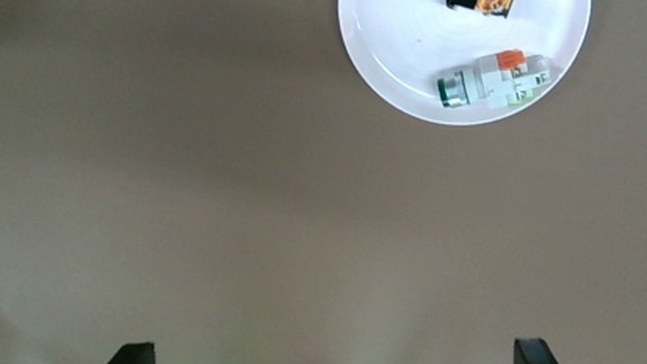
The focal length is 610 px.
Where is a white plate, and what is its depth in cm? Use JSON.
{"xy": [404, 38], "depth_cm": 47.7}
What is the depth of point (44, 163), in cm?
56.5
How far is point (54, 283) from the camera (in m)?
0.628
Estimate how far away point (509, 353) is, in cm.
60.4
